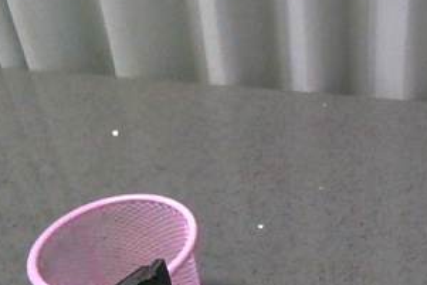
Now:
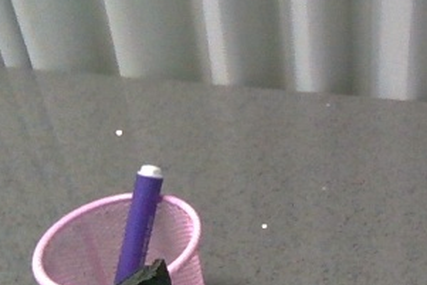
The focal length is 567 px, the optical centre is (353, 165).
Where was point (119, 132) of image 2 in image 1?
[116, 133]
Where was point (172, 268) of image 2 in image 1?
[170, 269]
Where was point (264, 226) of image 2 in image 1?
[260, 226]
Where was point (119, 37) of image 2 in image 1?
[116, 38]
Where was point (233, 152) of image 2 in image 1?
[229, 152]
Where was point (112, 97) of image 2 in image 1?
[109, 97]
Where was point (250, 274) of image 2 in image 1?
[246, 274]
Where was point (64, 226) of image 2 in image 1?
[60, 227]
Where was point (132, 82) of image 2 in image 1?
[128, 83]
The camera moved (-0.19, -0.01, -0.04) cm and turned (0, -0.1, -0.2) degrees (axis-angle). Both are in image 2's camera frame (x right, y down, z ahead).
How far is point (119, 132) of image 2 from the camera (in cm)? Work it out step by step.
Same point in image 1: (116, 133)
Lens distortion: small
With the camera's turn undone = (116, 133) rotated by (0, 0.1, 0.2) degrees = (117, 132)
Disparity in x = 117 - 119 = -2 px, too small to triangulate
Depth by eye ~ 61.6 cm
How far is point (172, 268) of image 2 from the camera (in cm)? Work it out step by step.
Same point in image 1: (170, 269)
Lens distortion: small
With the camera's turn undone = (170, 269) rotated by (0, 0.1, 0.2) degrees = (171, 268)
Disparity in x = 171 - 172 = -1 px, too small to triangulate
Depth by eye ~ 29.1 cm
